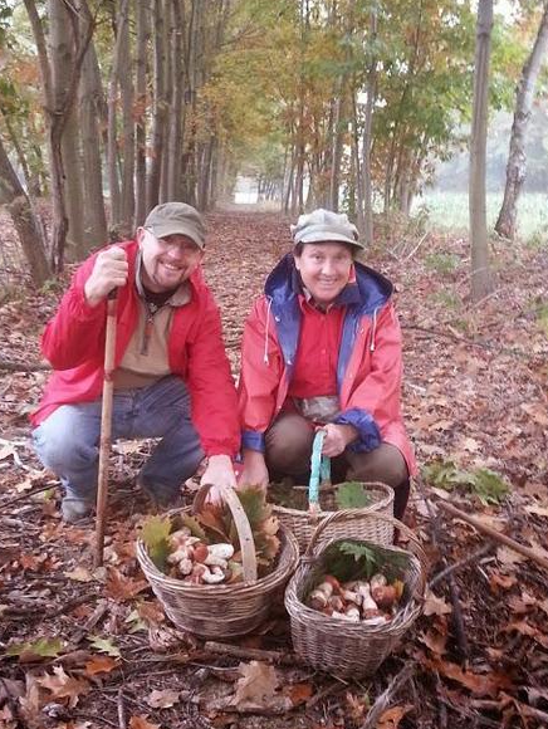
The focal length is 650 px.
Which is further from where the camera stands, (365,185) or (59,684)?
(365,185)

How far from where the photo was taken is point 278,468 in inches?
142

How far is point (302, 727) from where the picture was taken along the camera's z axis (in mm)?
2433

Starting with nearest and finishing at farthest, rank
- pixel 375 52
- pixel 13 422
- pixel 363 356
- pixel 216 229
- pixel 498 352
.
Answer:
pixel 363 356 < pixel 13 422 < pixel 498 352 < pixel 375 52 < pixel 216 229

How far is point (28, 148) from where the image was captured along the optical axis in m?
10.1

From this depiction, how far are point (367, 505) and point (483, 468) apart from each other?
1692mm

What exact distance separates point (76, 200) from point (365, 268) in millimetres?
7140

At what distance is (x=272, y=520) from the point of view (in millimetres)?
2832

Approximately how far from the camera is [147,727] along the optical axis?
7.67 ft

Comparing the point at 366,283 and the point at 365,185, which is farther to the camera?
the point at 365,185

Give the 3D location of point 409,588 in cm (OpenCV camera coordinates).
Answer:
(56, 93, 271)

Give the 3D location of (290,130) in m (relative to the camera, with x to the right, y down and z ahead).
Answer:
(0.63, -8.69, 24.11)

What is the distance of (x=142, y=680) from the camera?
102 inches

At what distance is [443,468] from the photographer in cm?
440

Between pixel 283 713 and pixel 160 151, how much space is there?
10631mm

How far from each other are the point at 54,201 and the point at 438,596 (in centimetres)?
700

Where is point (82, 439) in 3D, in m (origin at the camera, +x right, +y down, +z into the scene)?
(-1.02, 0.40, 3.49)

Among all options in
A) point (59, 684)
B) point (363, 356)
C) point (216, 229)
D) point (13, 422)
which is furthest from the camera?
point (216, 229)

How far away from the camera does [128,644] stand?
2783mm

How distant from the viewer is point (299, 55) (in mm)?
18207

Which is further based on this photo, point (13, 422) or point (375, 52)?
point (375, 52)

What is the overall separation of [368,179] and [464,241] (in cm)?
243

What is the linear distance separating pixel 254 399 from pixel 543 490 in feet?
7.08
